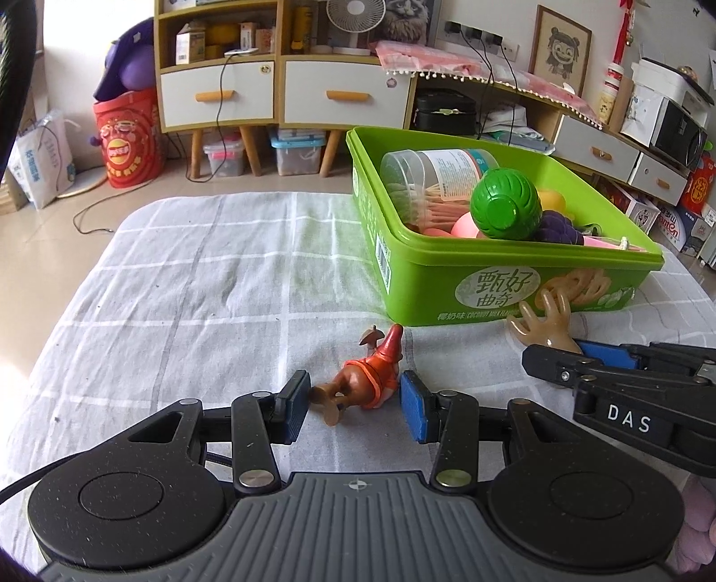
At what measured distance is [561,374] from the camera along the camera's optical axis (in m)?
0.147

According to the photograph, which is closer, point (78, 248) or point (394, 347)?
point (394, 347)

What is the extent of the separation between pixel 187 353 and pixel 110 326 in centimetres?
6.7

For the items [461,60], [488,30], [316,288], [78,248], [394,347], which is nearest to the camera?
[394,347]

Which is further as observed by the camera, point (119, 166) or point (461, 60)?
point (119, 166)

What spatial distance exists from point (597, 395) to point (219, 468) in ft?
0.531

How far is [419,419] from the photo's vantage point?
10.3cm

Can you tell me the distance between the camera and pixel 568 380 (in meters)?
0.143

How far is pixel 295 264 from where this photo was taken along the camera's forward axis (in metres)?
0.227

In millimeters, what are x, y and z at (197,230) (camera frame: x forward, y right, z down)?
(251, -132, -59)

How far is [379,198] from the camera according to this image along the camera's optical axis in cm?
18.2

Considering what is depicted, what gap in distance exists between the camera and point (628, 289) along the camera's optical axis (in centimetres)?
20.8

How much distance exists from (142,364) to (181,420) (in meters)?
0.107

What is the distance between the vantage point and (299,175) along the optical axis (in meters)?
1.034

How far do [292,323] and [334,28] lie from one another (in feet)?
3.618

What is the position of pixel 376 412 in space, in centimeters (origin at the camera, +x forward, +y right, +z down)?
(15.7, 0.9, 5.3)

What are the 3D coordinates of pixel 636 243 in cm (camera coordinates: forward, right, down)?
(21.8, 25.0, -5.2)

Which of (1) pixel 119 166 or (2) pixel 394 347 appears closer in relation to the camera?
(2) pixel 394 347

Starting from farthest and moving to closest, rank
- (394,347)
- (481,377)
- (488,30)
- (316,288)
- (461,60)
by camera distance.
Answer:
(488,30) > (461,60) > (316,288) > (481,377) > (394,347)

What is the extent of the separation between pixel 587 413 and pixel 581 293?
122mm

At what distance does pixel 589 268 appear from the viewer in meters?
0.182

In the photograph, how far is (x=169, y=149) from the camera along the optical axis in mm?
1052

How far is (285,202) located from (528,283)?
21.6 centimetres
